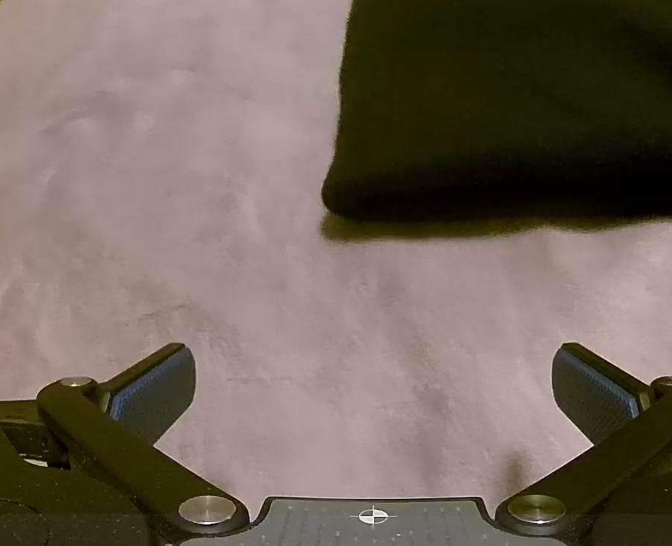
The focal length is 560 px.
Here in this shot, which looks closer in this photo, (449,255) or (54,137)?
(449,255)

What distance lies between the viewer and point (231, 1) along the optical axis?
1.384 feet

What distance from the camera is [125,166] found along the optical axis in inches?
12.86

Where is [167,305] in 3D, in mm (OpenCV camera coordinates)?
(-82, 17, 266)

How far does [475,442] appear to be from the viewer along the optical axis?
0.207 m

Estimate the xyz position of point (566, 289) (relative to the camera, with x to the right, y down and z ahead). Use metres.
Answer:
(0.102, 0.009, 0.236)

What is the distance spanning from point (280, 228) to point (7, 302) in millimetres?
166

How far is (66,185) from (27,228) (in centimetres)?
3.8

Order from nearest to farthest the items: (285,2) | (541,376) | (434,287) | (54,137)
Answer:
(541,376) < (434,287) < (54,137) < (285,2)

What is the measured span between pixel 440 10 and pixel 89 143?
0.787 ft

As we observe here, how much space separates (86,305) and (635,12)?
328 millimetres

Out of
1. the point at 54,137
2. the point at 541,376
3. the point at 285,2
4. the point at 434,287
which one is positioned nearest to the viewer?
the point at 541,376

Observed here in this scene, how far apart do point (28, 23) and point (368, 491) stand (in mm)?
538

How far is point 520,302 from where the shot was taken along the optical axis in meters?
0.236

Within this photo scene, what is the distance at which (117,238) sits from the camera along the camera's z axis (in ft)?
0.969

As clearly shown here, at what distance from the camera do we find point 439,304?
0.244 m

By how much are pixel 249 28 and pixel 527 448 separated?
0.346 metres

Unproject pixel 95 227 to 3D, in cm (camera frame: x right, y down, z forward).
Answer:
(-13.9, -2.4, 30.3)

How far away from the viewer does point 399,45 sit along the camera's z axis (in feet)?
0.882

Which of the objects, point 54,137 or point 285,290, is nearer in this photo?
point 285,290

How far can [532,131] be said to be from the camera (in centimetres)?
23.5

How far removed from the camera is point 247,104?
342mm

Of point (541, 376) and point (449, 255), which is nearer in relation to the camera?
point (541, 376)
